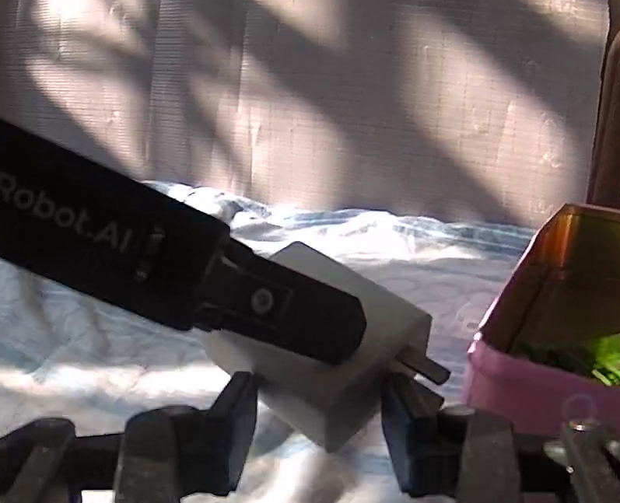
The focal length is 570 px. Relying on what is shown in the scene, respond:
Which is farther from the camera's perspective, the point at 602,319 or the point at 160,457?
the point at 602,319

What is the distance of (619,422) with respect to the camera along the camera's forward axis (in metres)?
0.180

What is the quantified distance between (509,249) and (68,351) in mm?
394

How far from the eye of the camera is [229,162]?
628mm

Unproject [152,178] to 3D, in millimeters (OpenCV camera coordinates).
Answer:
(-188, -87, 673)

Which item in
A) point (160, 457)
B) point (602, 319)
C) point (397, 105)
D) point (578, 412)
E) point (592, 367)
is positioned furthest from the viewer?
point (397, 105)

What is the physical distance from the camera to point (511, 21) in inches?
18.87

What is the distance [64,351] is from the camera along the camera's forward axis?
12.70 inches

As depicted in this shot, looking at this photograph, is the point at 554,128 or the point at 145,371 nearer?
the point at 145,371

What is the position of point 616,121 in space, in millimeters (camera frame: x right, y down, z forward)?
(272, -115, 458)

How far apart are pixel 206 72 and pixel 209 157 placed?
0.310 feet

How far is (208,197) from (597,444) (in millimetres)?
571

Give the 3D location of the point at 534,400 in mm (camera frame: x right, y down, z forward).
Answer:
(82, 55, 197)

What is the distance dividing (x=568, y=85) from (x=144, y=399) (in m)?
0.437

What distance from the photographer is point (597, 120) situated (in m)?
0.474

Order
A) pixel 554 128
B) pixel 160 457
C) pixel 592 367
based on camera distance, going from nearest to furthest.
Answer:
pixel 160 457 < pixel 592 367 < pixel 554 128

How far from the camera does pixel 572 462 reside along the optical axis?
0.077 meters

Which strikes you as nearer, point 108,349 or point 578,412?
point 578,412

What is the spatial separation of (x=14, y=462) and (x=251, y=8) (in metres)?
0.562

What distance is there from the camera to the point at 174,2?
588mm

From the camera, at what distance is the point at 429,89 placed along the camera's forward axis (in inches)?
20.74

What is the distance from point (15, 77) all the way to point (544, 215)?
2.219ft

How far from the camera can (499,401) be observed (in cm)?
20.5
